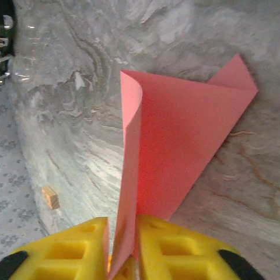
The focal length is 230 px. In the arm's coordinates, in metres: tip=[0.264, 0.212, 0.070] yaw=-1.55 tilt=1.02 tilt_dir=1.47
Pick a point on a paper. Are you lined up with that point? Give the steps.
Paper: at (178, 140)
Where the gripper would land if lowered vertically: (211, 186)
Offset right in the picture ≈ -0.006 m
Offset up in the picture ≈ 0.028 m
Picture right, in the arm's axes = (cos(yaw), sin(yaw)) = (cos(-1.55), sin(-1.55)) = (0.021, -1.000)
Picture up, in the arm's axes = (-sin(yaw), cos(yaw)) = (1.000, 0.021)
Move = offset right × picture right + offset up × picture up = -0.006 × (0.021, -1.000) + 0.028 × (1.000, 0.021) = (0.028, 0.007) m
Goal = tip + move = (0.264, 0.212) + (0.028, 0.007) = (0.292, 0.219) m
Distance to move = √(0.028² + 0.007²) = 0.029 m
Lined up (within 0.02 m)? 0.029 ≥ 0.02, so no
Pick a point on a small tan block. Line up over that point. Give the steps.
Small tan block: at (51, 197)
Where the gripper would land if lowered vertically: (211, 186)
Offset right in the picture ≈ -0.319 m
Offset up in the picture ≈ -0.176 m
Picture right, in the arm's axes = (cos(yaw), sin(yaw)) = (cos(-1.55), sin(-1.55)) = (0.021, -1.000)
Picture up, in the arm's axes = (-sin(yaw), cos(yaw)) = (1.000, 0.021)
Move = offset right × picture right + offset up × picture up = -0.319 × (0.021, -1.000) + (-0.176) × (1.000, 0.021) = (-0.183, 0.315) m
Goal = tip + move = (0.264, 0.212) + (-0.183, 0.315) = (0.081, 0.527) m
Distance to move = √((-0.183)² + 0.315²) = 0.364 m
Lined up already (within 0.02 m)? 0.364 ≥ 0.02, so no
